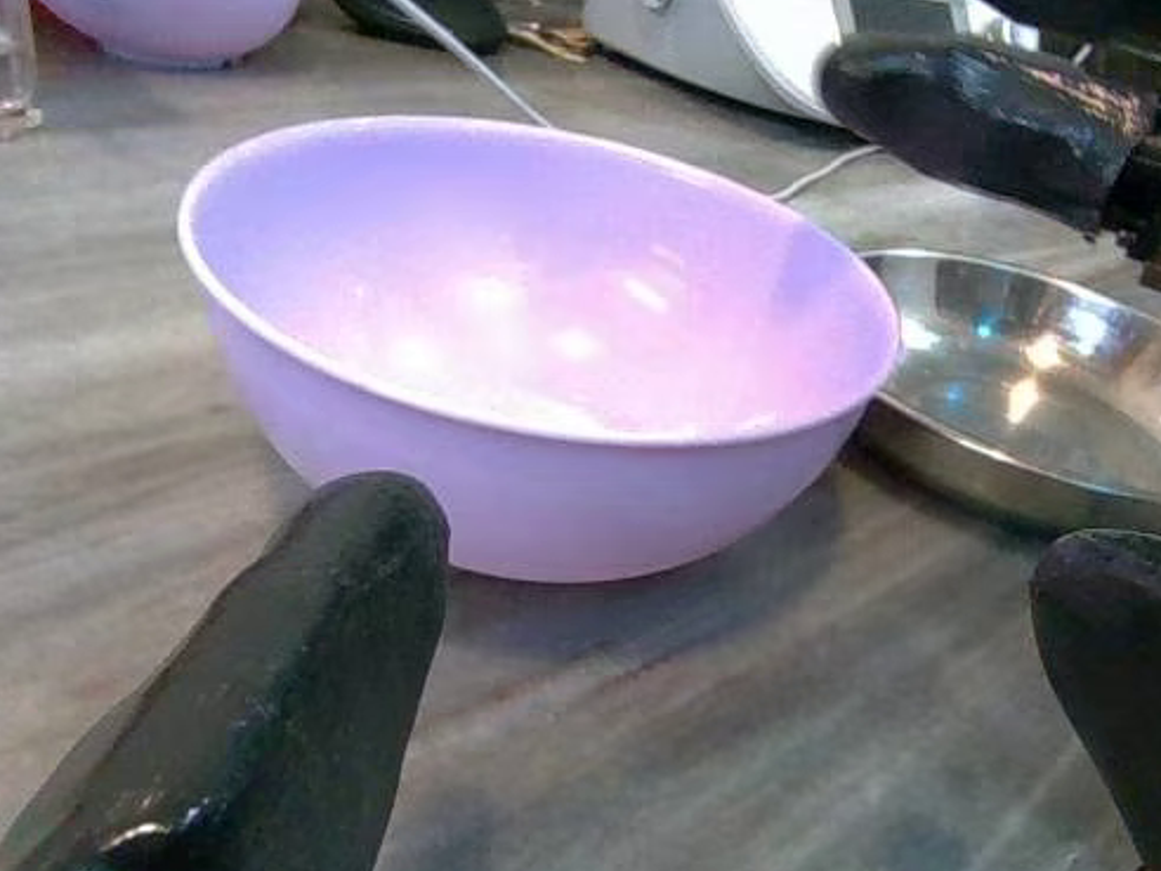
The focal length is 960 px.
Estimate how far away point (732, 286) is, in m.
0.26
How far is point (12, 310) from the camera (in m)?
0.26
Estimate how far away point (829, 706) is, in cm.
20.2
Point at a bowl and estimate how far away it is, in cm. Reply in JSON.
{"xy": [541, 319], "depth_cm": 26.4}
